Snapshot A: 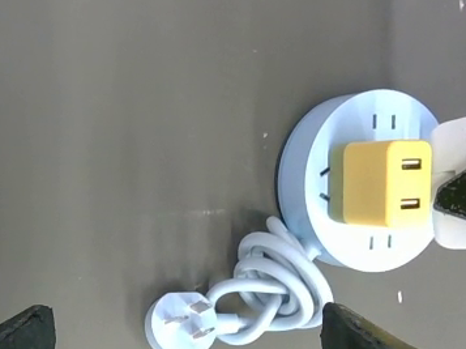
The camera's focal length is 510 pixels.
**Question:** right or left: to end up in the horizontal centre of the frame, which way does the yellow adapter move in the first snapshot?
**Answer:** left

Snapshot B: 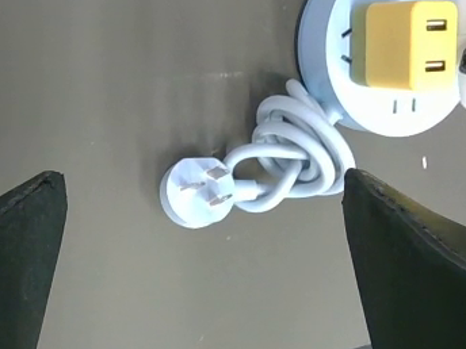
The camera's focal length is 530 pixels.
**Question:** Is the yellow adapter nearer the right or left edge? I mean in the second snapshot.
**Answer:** right

